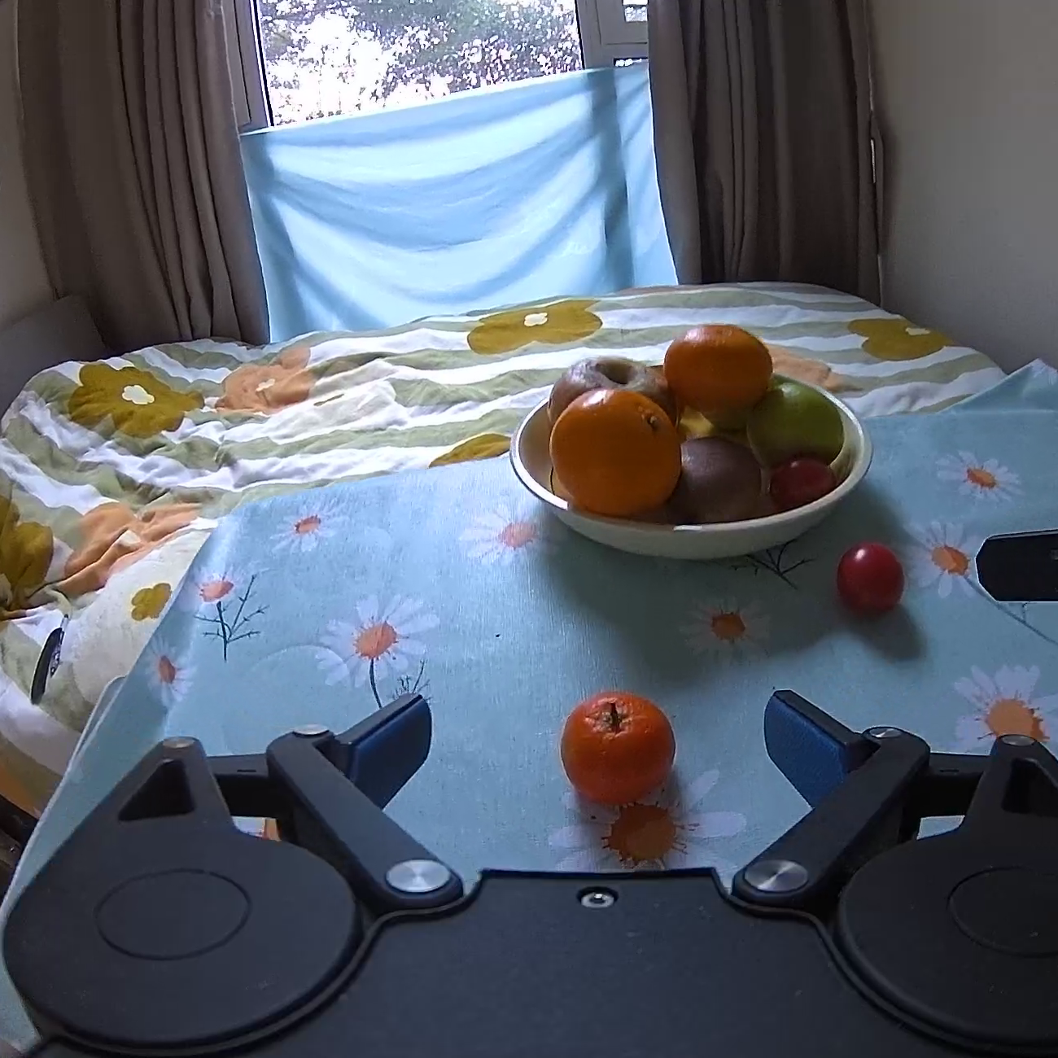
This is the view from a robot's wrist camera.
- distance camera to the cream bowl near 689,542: 10 inches
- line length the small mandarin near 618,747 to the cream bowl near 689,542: 4 inches
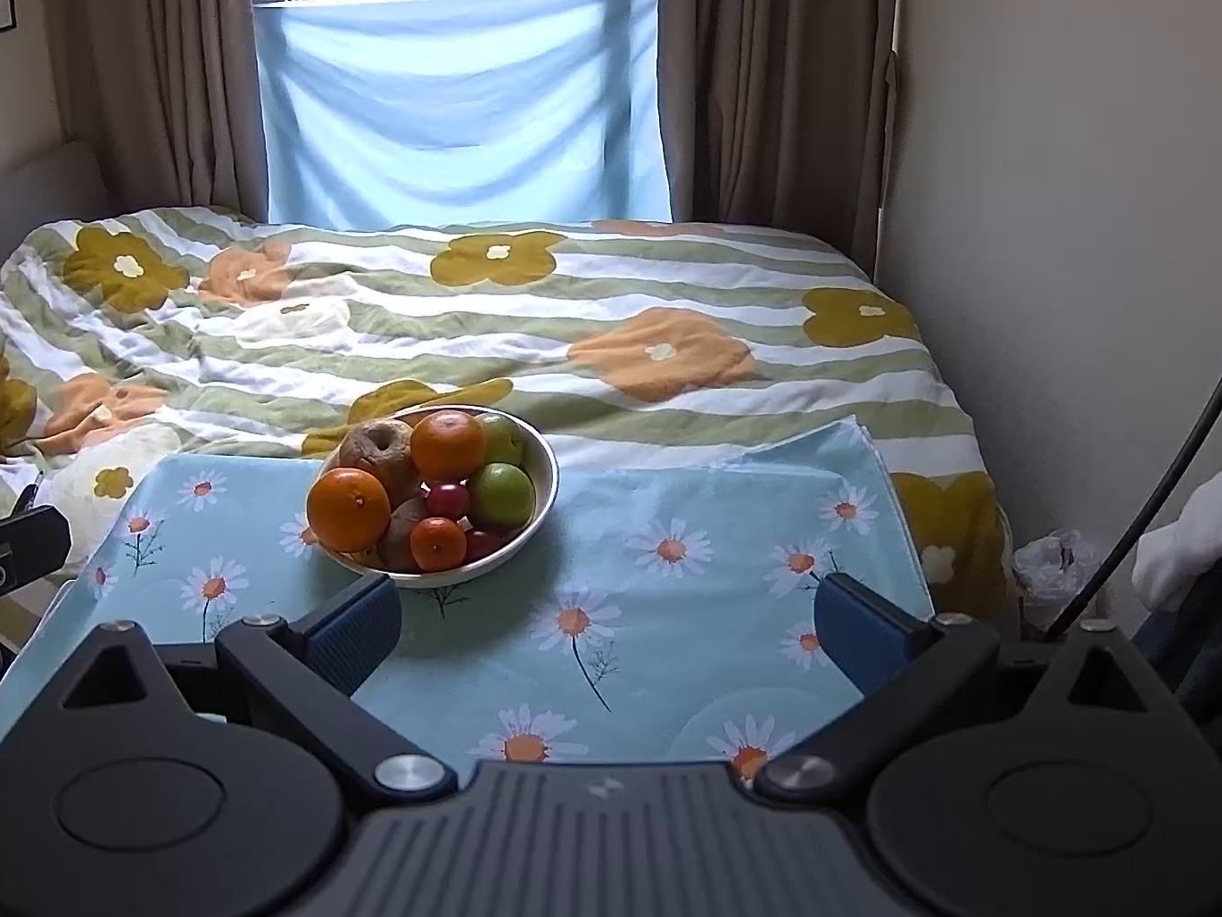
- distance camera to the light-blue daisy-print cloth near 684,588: 18 inches
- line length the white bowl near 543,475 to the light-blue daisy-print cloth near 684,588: 6 inches
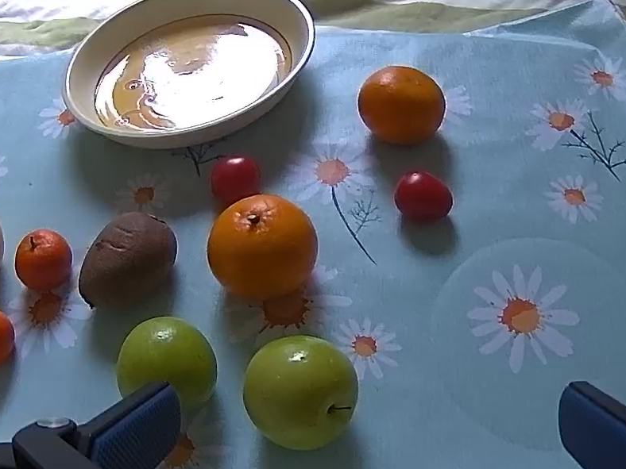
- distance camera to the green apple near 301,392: 10 inches
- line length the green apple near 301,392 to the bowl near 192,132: 8 inches
